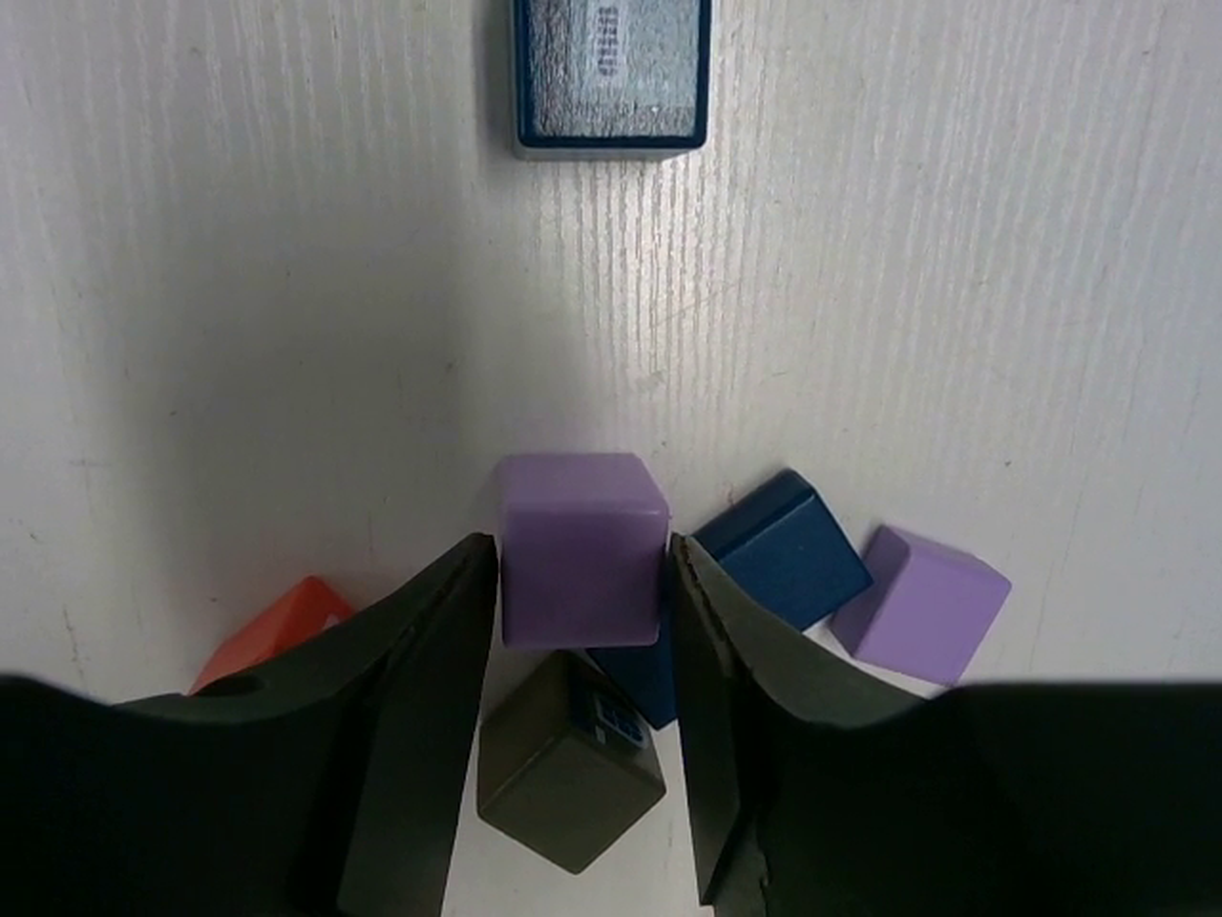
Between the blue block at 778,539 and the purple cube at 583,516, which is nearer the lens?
It's the purple cube.
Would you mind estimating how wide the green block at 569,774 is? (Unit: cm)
Just about 3.7 cm.
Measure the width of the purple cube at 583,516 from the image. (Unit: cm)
Maybe 2.9 cm.
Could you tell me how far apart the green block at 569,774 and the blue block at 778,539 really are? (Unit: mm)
Around 64 mm.
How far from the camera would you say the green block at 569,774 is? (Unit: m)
0.150 m from the camera.
